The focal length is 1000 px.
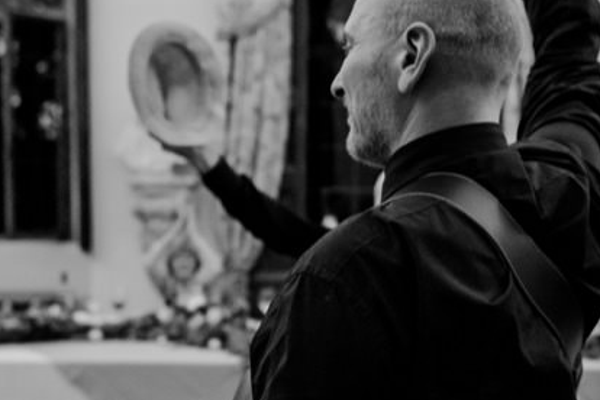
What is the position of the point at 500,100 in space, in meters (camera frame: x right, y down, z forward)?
(0.22, -0.11, 1.11)

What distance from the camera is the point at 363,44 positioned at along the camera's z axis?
1.09 metres

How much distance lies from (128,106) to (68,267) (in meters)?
1.57

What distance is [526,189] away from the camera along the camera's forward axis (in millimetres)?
1093

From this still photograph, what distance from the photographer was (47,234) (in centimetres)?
785

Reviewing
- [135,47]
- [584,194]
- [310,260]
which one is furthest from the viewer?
[135,47]

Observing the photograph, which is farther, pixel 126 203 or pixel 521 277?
pixel 126 203

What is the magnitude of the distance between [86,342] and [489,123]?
3.49 metres

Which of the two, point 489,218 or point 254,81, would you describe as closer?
point 489,218

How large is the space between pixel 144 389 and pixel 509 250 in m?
3.11

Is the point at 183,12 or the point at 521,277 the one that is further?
the point at 183,12

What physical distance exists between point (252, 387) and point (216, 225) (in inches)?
223

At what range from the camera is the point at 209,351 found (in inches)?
161

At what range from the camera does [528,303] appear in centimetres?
104

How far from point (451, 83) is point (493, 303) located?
0.25 meters

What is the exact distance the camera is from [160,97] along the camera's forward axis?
2.76 metres

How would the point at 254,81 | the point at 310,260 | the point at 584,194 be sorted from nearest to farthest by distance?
the point at 310,260, the point at 584,194, the point at 254,81

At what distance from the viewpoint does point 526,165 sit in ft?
3.91

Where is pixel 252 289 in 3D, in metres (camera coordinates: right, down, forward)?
(-0.32, 0.61, 6.86)

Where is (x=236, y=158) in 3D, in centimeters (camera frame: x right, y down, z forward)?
(-41, -27, 663)

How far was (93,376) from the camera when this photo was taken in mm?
3998

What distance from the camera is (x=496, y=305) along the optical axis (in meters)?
0.99

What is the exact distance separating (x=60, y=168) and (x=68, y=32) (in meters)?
1.05
